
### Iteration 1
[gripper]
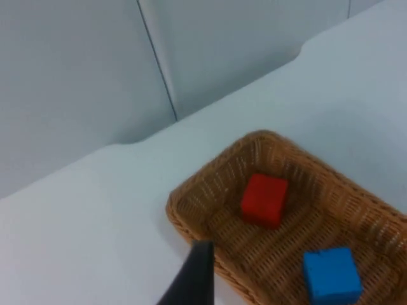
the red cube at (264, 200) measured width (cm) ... 5.1

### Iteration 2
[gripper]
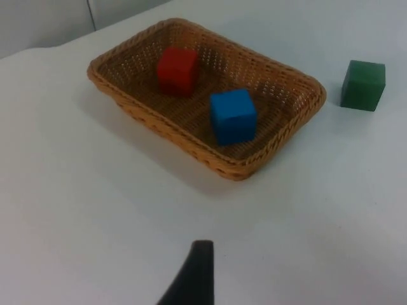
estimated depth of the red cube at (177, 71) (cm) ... 54.8
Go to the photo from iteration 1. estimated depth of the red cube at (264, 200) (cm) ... 48.2
